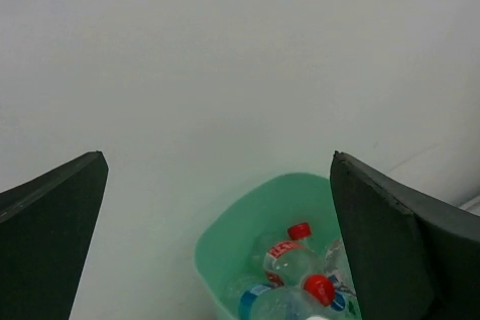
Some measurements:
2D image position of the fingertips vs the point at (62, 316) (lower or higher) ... Higher
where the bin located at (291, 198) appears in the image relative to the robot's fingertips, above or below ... Below
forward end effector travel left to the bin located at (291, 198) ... 17.7 cm
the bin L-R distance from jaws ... Right: 9.1 cm
